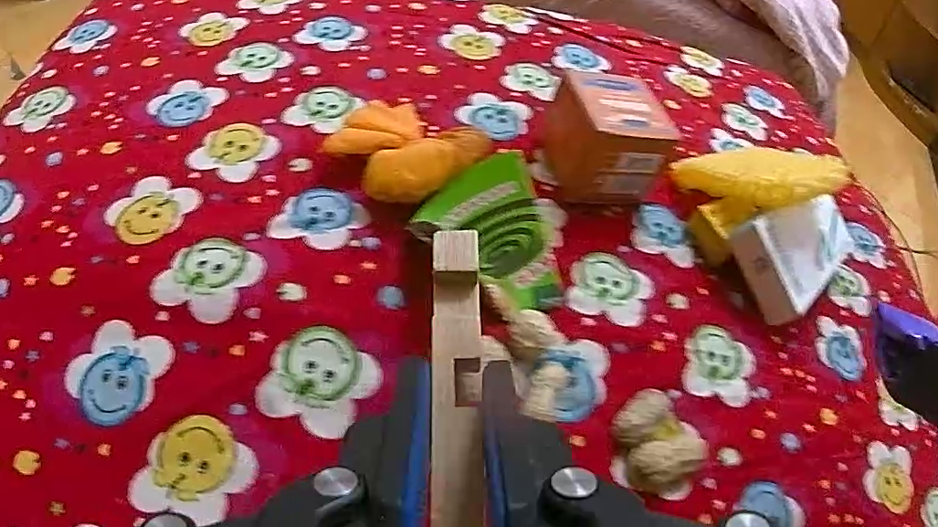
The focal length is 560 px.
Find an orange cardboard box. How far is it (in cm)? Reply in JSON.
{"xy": [611, 134], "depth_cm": 23.1}
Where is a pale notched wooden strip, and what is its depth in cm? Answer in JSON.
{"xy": [452, 359], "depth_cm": 11.8}
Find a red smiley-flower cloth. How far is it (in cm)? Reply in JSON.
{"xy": [103, 266], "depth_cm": 18.6}
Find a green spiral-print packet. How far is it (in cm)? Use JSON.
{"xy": [497, 220], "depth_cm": 22.5}
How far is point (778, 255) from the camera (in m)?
0.23
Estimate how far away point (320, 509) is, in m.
0.07
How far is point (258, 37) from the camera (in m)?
0.30
